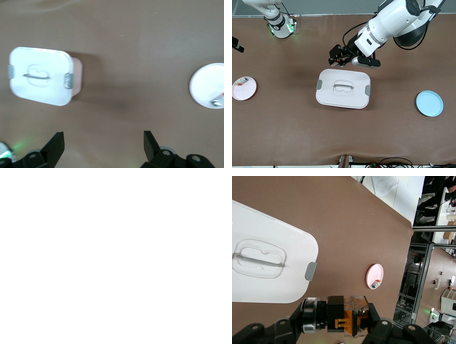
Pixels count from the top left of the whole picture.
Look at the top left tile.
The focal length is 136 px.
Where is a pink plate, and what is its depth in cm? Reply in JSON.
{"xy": [203, 88], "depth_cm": 56.1}
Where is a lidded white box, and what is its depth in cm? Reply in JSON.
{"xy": [38, 91], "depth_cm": 61.4}
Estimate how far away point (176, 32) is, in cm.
56.2
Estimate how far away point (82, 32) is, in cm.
67.6
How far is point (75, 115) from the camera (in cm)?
76.2
